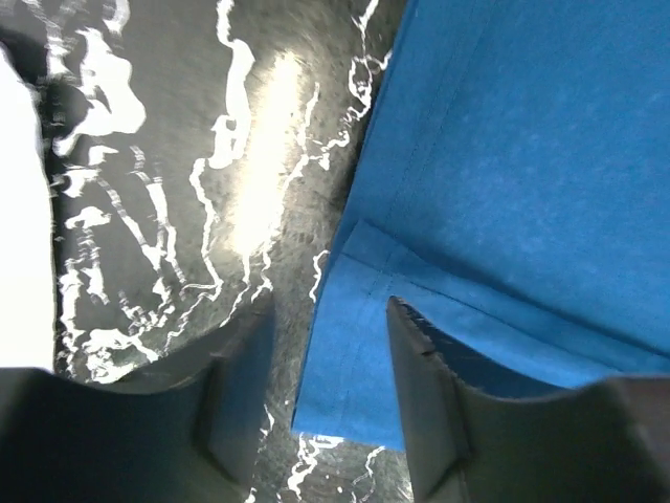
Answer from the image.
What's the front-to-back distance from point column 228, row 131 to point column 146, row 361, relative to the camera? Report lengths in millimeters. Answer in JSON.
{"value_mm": 69}
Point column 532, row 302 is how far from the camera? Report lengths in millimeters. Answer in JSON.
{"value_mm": 185}
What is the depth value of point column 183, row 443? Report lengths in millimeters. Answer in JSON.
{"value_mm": 62}
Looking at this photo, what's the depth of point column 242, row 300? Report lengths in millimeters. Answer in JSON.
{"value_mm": 211}
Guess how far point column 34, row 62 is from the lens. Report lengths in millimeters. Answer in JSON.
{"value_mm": 168}
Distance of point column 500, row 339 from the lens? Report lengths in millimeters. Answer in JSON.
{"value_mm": 183}
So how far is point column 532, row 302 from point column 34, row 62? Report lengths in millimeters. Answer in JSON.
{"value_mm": 238}
